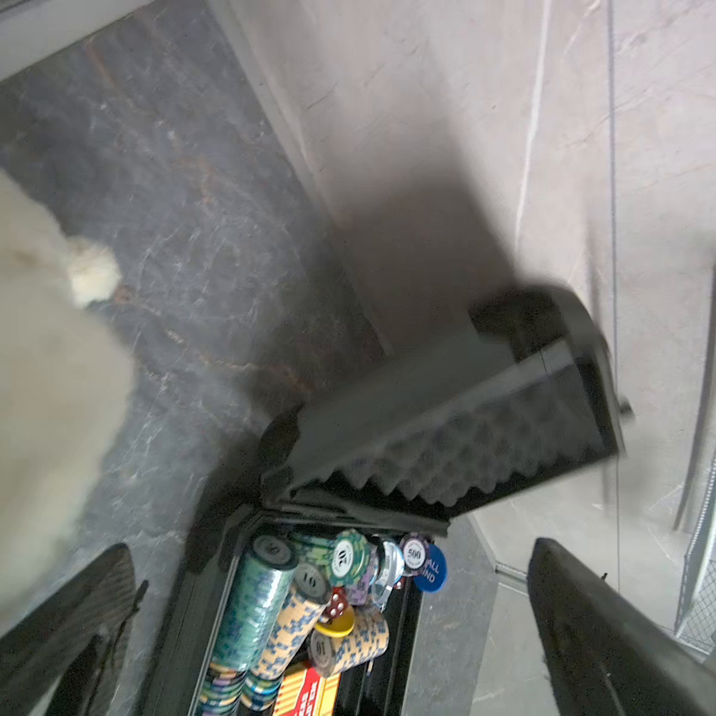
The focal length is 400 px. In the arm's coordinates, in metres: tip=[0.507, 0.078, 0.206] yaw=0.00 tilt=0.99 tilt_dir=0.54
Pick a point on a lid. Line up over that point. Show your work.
Lid: pixel (447, 394)
Going straight down, the gripper lands at: (48, 444)
Error right in the picture ~ 0.149 m
Error up in the picture ~ 0.020 m
Picture right, in the arm's axes = (cos(yaw), sin(yaw)) = (cos(0.00), sin(0.00)) = (1.000, 0.000)
Picture up, in the arm's axes = (-sin(yaw), cos(yaw)) = (0.000, 1.000)
Move = error right * picture right + error up * picture up = 0.149 * (1.000, 0.000) + 0.020 * (0.000, 1.000) = (0.149, 0.020) m
Goal = tip + move = (0.507, 0.078) + (0.149, 0.020) = (0.656, 0.098) m
Distance to move = sqrt(0.149**2 + 0.020**2) = 0.150 m
Lined up before moving (within 0.02 m)? 0.150 >= 0.02, so no
